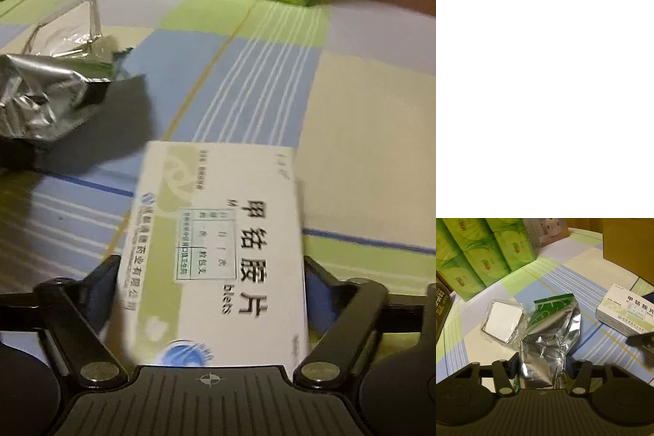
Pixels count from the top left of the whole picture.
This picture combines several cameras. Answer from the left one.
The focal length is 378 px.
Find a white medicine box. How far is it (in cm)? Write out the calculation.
Location: (216, 257)
Edges: (123, 250), (303, 262)
Span in the image = √((303 - 123)² + (262 - 250)²) = 180 px
True span ≈ 6.2 cm
Distance = focal length × true span / span in the image = 378 × 6.2 / 180 = 13.0 cm
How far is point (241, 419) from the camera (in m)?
0.048
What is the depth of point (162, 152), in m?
0.155
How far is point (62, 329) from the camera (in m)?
0.070
